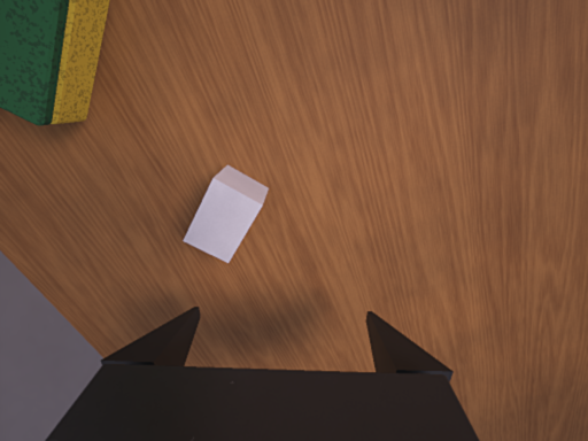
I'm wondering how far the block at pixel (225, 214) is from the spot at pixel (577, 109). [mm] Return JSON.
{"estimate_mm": 182}
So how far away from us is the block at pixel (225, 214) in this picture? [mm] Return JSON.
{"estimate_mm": 132}
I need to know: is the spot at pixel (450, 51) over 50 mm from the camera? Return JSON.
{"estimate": true}
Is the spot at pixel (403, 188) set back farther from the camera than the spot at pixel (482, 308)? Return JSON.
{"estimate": false}
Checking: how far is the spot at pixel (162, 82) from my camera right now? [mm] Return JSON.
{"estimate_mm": 131}
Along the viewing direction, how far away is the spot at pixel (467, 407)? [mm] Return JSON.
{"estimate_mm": 234}
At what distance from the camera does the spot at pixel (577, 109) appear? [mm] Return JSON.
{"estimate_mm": 132}
